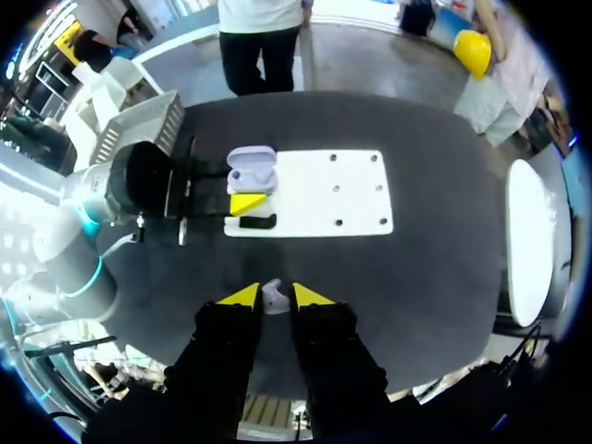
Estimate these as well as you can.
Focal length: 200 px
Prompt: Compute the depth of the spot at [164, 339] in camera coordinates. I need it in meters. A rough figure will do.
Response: About 0.31m.

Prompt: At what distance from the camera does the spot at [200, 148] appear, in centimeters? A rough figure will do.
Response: Somewhere near 39cm.

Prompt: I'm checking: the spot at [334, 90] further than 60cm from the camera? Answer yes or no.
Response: Yes

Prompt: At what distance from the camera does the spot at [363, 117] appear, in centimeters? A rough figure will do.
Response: Around 36cm.

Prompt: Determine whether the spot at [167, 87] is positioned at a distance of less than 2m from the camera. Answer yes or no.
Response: Yes

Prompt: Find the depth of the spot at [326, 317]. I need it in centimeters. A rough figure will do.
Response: Somewhere near 8cm.

